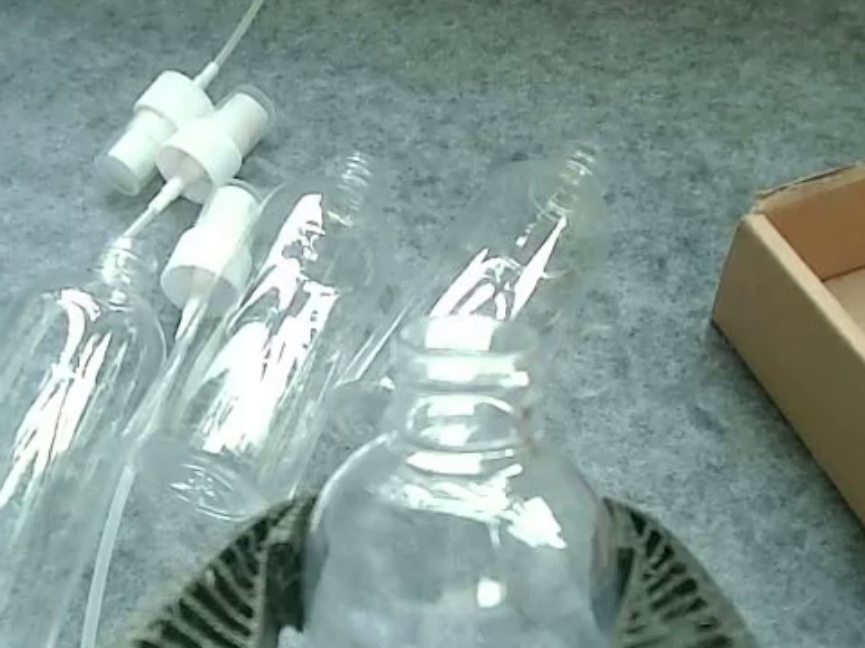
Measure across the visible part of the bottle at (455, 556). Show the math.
Real size ≈ 4.4 cm
Edge pixels: (306, 556), (613, 556)
Size in the image = 613 − 306 = 307 px
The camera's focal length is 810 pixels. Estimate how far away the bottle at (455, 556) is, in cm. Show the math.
Distance = focal length × real size ÷ size in the image = 810 × 4.4 ÷ 307 = 11.6 cm
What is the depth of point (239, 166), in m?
0.270
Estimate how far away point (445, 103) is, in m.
0.294
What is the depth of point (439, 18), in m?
0.323
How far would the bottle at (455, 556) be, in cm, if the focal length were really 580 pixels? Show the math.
Distance = focal length × real size ÷ size in the image = 580 × 4.4 ÷ 307 = 8.3 cm
